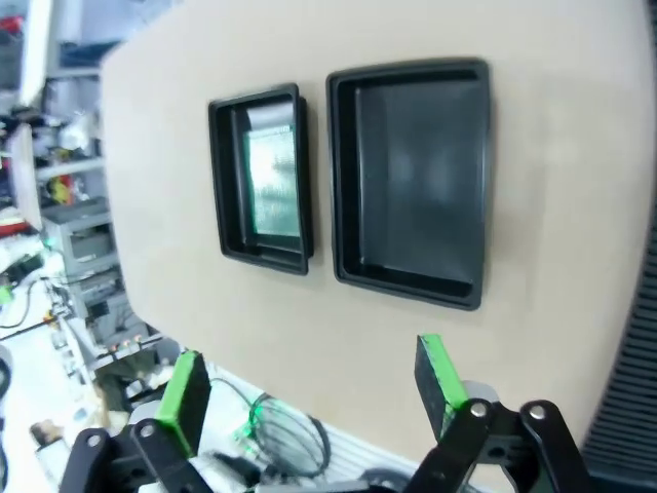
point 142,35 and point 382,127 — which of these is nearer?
point 382,127

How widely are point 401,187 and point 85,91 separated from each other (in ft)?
12.837

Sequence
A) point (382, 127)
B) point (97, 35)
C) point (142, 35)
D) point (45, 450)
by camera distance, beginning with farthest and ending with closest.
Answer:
point (97, 35), point (45, 450), point (142, 35), point (382, 127)

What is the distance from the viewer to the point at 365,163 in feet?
1.088

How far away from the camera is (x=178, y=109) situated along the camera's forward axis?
0.490m

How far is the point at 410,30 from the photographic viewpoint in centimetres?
27.1

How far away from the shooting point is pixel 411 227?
0.322m

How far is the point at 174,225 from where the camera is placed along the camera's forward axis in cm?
57.2

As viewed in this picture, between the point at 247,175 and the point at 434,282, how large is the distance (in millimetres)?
254

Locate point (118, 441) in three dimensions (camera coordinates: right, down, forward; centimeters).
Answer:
(-5.8, 5.1, 8.1)

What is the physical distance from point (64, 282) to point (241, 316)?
77.81 inches

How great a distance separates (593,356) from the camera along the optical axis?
0.806 feet

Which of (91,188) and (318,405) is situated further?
(91,188)

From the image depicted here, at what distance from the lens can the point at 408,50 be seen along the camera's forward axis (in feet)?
0.913

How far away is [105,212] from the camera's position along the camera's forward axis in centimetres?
216.4

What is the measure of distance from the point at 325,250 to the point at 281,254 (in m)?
0.057

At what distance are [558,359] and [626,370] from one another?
64mm

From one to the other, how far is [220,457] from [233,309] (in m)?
0.739

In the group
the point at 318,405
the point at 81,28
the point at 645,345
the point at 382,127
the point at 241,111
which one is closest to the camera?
the point at 645,345

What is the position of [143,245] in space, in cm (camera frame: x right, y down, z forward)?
(-36.6, -1.4, 67.0)

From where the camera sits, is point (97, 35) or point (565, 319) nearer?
point (565, 319)

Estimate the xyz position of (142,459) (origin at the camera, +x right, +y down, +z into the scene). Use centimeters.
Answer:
(-4.9, 5.3, 7.8)

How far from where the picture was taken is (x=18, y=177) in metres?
1.809
